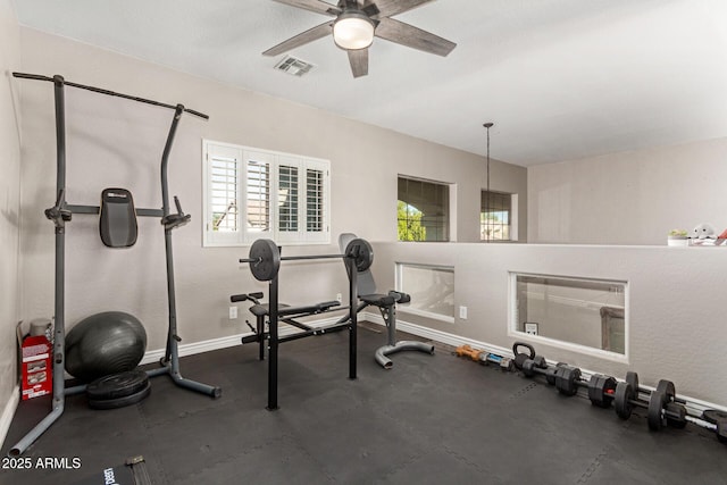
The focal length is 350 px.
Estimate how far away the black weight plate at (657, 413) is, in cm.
219.7
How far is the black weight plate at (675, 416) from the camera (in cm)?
222.7
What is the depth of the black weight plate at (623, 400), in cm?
233.4
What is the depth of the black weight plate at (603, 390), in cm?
250.2
